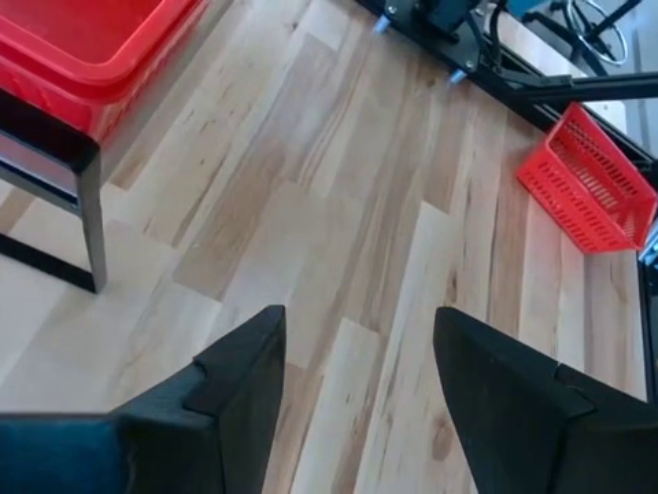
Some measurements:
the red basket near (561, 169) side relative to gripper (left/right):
right
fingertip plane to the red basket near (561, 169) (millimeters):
372
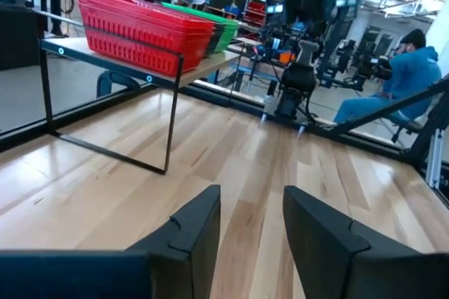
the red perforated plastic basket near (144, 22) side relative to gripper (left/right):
left
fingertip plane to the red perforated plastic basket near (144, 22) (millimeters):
247
